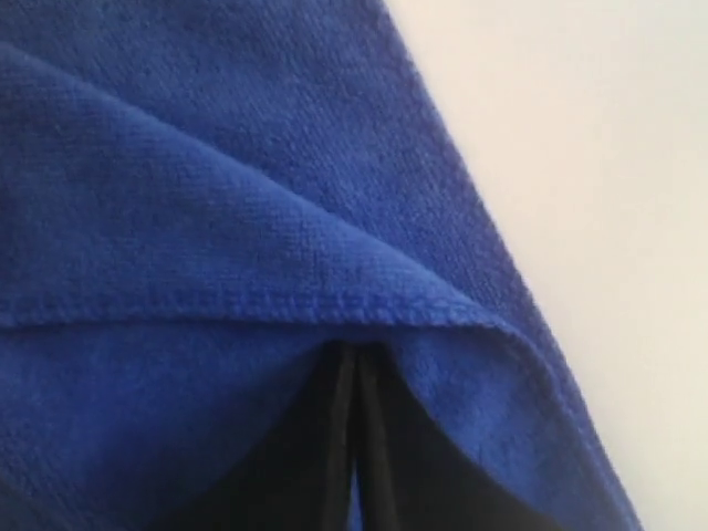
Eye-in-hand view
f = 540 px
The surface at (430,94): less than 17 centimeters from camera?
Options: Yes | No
Yes
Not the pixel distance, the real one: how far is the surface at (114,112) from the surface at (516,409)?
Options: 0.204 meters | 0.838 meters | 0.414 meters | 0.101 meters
0.101 meters
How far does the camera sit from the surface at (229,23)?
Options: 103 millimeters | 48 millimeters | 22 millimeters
103 millimeters
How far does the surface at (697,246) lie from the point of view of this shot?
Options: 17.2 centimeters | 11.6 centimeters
11.6 centimeters
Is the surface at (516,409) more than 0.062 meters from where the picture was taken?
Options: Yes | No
Yes
